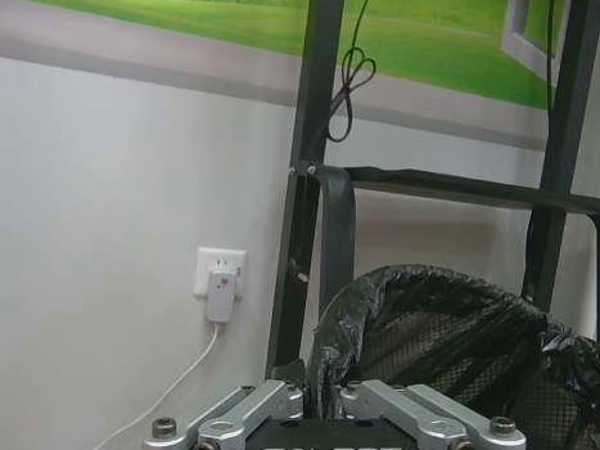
| camera depth of point x=248, y=134 | 87.3 centimetres |
| sensor-to-point x=524, y=90 distance | 106.2 centimetres |
| real distance point x=156, y=113 to point x=524, y=90 | 74.2 centimetres |
